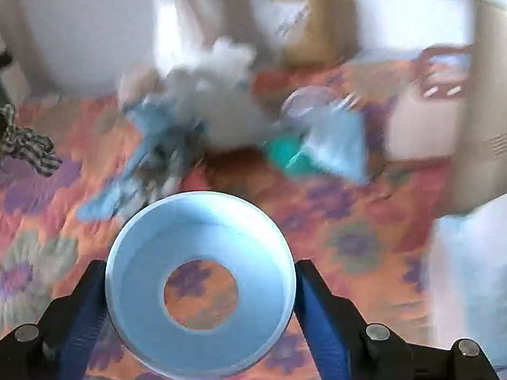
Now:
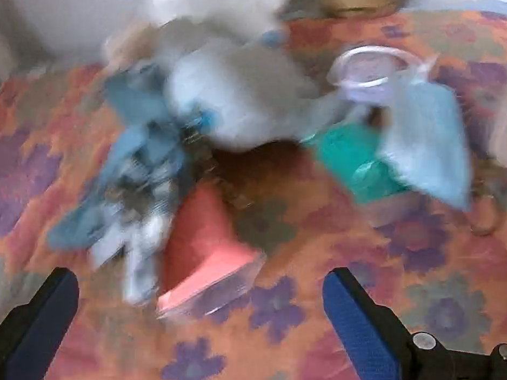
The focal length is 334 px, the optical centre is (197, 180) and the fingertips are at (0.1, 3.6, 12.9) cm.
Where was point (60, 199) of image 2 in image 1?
[84, 189]
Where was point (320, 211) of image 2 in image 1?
[269, 188]
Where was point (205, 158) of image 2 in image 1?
[199, 153]
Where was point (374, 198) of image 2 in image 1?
[302, 177]
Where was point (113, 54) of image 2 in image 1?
[126, 90]
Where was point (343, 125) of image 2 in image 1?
[285, 136]
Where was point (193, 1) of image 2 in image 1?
[188, 53]
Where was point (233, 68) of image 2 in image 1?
[220, 101]
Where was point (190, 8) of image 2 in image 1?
[185, 59]
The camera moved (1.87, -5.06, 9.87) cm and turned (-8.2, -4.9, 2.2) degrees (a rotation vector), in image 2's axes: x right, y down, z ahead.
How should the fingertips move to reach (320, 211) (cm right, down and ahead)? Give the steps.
In image 1: (269, 188)
Lens distortion: small
With the camera's turn undone = (269, 188) rotated by (8.2, 4.9, -2.2) degrees = (300, 136)
Parallax in y = 136 - 211 = -75 px
Pixels from centre = 136 - 180 = -44 px
Depth = (focal length * move down - pixels from centre * move ahead) / parallax = (334 * (-5.06) - (-44) * 9.87) / (-75) = (-1690.04 - (-434.28)) / (-75) = -1255.76 / (-75) = 16.7 cm
Right of the camera ~ 6.5 cm
Down from the camera ~ 1.7 cm
From the fingertips = (right, down, depth) - fingertips = (6.5, 1.7, 16.7) - (0.1, 3.6, 12.9) = (6.4, -1.9, 3.8) cm
Between the fingers? no
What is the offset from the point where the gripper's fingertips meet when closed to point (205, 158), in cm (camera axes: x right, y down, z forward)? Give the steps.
In image 1: (199, 153)
Lens distortion: small
With the camera's turn undone = (199, 153) rotated by (8.2, 4.9, -2.2) degrees = (226, 103)
Parallax in y = 103 - 158 = -55 px
Pixels from centre = 103 - 180 = -77 px
Depth = (focal length * move down - pixels from centre * move ahead) / parallax = (334 * (-5.06) - (-77) * 9.87) / (-55) = (-1690.04 - (-759.99)) / (-55) = -930.05 / (-55) = 16.9 cm
Right of the camera = (x - centre x) * depth / focal length = (205 - 197) * 16.9 / 334 = 0.4 cm
Down from the camera = (y - centre y) * depth / focal length = (158 - 180) * 16.9 / 334 = -1.1 cm
From the fingertips = (right, down, depth) - fingertips = (0.4, -1.1, 16.9) - (0.1, 3.6, 12.9) = (0.3, -4.7, 4.0) cm
Between the fingers? no
